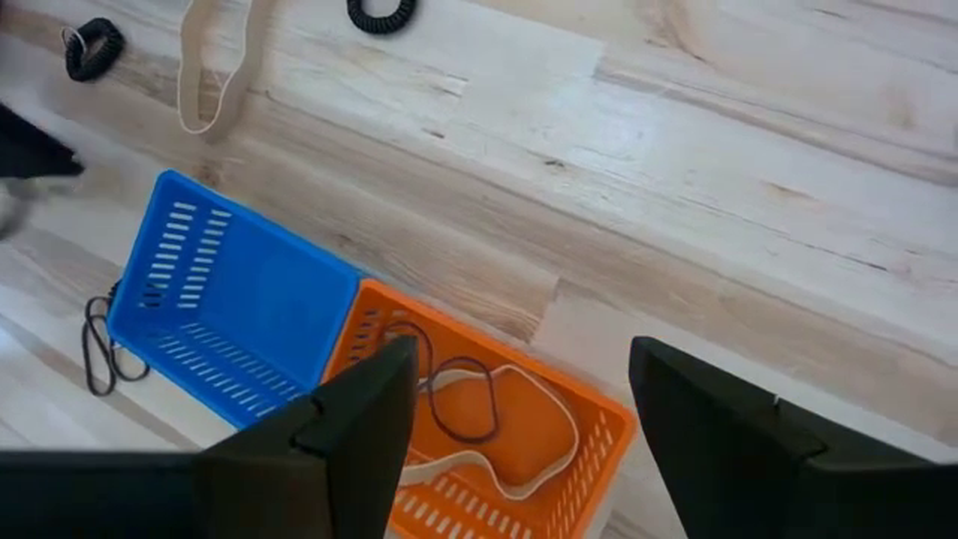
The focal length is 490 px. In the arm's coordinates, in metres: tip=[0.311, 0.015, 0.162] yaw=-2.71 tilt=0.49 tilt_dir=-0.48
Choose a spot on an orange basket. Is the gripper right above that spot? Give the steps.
Orange basket: at (494, 434)
Going straight down, the gripper lands at: (595, 311)
Error right in the image ≈ -0.060 m
Error up in the image ≈ -0.075 m
Image right, in the arm's axes = (cos(yaw), sin(yaw)) = (cos(-2.71), sin(-2.71)) = (-0.908, -0.418)
Image up, in the arm's axes = (-sin(yaw), cos(yaw)) = (0.418, -0.908)
Move = error right * image right + error up * image up = -0.060 * (-0.908, -0.418) + (-0.075) * (0.418, -0.908) = (0.023, 0.093) m
New position = tip + move = (0.311, 0.015) + (0.023, 0.093) = (0.334, 0.108) m
Distance to move = sqrt(0.023^2 + 0.093^2) = 0.096 m
Lined up (within 0.02 m)? 0.096 >= 0.02, so no
